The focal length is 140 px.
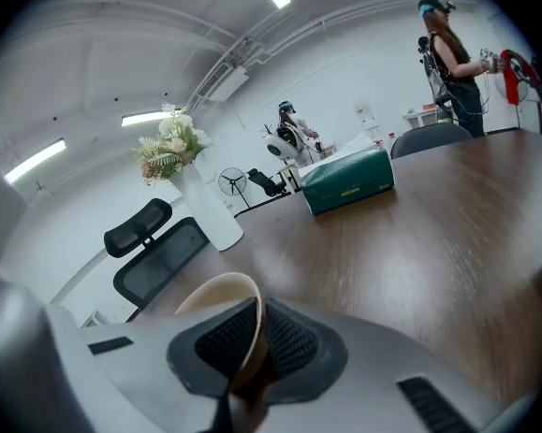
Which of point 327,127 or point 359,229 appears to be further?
point 327,127

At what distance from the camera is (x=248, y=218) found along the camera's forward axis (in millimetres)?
517

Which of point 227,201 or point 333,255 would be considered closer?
point 333,255

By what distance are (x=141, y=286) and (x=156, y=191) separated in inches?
128.45

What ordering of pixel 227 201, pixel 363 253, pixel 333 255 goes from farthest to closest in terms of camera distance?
pixel 227 201 > pixel 333 255 > pixel 363 253

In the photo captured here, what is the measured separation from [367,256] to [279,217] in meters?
0.247

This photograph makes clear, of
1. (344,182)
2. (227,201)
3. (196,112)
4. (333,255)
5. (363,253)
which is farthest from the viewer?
(227,201)

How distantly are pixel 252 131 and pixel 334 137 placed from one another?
1.798 metres

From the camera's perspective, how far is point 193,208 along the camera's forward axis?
1.061 feet

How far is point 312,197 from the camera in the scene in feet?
0.823

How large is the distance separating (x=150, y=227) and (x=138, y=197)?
304.0 centimetres

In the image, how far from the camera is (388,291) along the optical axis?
87 mm

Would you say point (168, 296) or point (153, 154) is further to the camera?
point (168, 296)

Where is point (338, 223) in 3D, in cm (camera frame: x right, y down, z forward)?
(10.3, 1.0, 20.7)

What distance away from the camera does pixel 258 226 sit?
38.1 centimetres

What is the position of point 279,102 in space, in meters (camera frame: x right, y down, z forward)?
(0.192, -2.345, 2.513)

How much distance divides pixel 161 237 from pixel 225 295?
2.279 ft

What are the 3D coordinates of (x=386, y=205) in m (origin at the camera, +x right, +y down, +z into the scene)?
(0.170, -0.019, 0.179)

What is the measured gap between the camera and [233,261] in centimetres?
27.7

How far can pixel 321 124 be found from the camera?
2.415 meters

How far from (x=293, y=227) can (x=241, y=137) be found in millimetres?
3594

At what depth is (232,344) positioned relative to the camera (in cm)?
6.6

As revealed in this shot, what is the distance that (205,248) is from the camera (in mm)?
478
